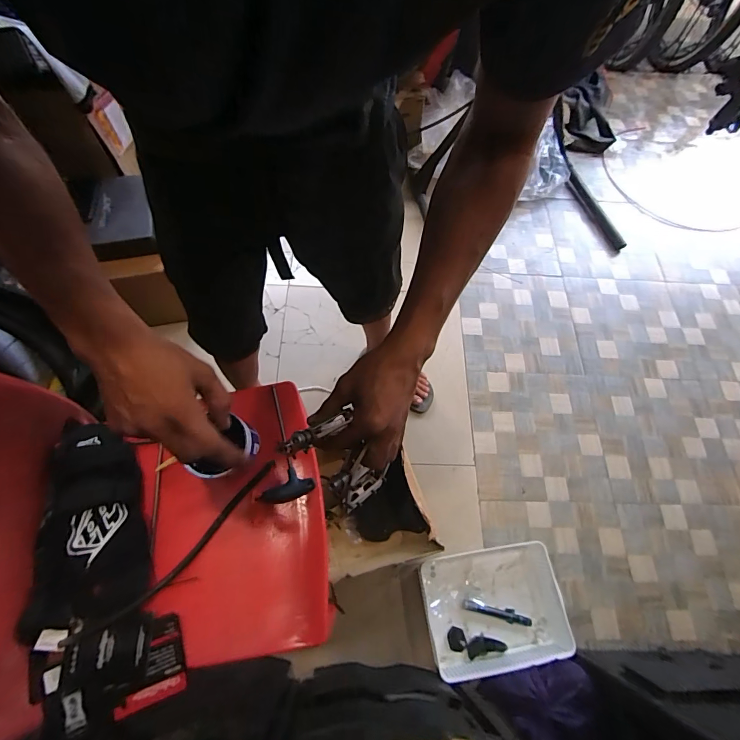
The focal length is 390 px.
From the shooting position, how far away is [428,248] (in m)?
0.40

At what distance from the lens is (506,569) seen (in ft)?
3.38

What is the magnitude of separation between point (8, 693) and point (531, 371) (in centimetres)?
134.2

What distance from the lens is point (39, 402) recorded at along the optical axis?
610mm

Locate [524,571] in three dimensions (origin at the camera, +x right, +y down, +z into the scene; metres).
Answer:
(0.408, 0.531, 1.019)

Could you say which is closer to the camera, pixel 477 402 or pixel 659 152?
pixel 477 402

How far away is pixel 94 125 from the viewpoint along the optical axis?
3.269 feet

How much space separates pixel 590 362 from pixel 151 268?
1.39 metres

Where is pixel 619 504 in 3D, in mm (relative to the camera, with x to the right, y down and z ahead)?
(728, 393, 1127)

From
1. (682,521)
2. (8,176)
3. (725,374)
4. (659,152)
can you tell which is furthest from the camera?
(659,152)

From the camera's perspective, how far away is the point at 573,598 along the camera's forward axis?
3.392ft

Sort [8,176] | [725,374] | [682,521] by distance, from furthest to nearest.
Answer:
[725,374] → [682,521] → [8,176]

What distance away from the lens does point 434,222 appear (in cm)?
40.0

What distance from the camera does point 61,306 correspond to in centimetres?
33.1

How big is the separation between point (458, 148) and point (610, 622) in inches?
47.11

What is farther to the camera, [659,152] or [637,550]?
[659,152]

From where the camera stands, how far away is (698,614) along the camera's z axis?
1026mm

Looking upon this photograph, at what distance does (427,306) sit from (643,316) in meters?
1.39

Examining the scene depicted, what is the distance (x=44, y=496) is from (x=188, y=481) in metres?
0.20

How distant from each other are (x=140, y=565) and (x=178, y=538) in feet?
0.21

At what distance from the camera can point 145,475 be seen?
2.117 ft

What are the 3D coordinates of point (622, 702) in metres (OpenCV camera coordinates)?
(0.534, 0.705, 0.819)

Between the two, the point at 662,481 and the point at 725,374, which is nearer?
the point at 662,481
